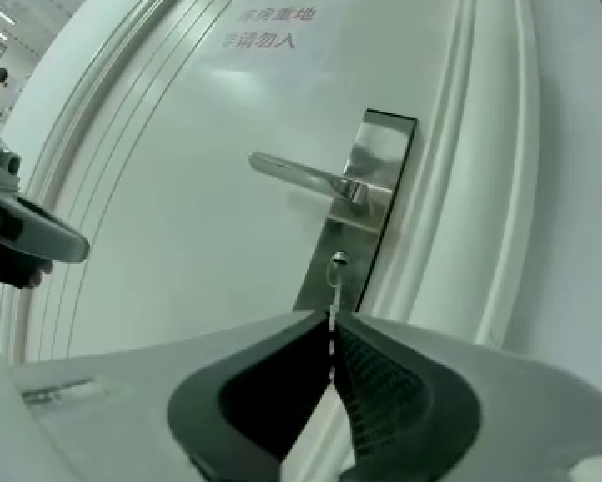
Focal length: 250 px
> distance camera the point at x=491, y=139
Reply in plain English.
The camera is 19.6 centimetres from the point at x=491, y=139.
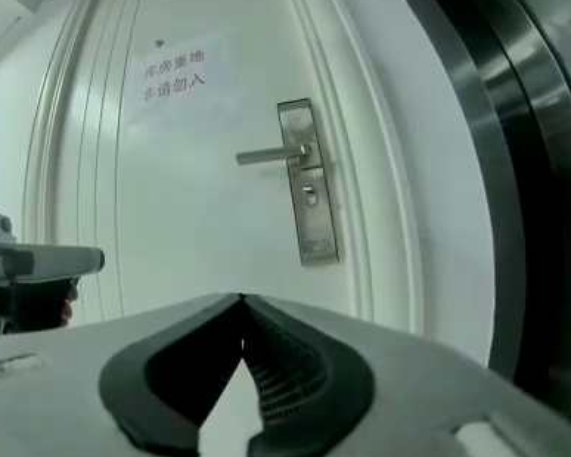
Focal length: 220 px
> distance camera the point at x=155, y=154
Reply in plain English.
The camera is 43.8 centimetres from the point at x=155, y=154.
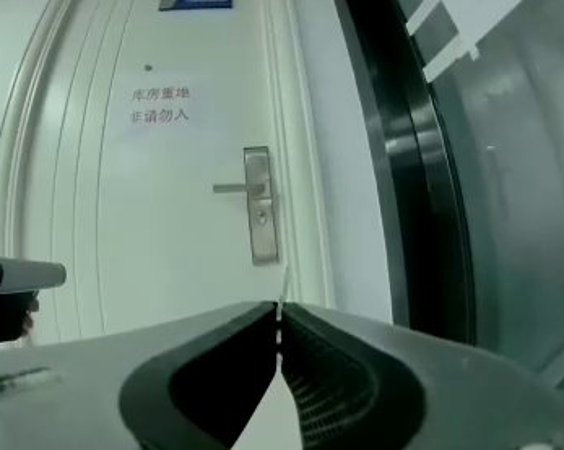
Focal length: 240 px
> distance camera the point at x=143, y=140
Reply in plain English.
The camera is 62.1 centimetres from the point at x=143, y=140.
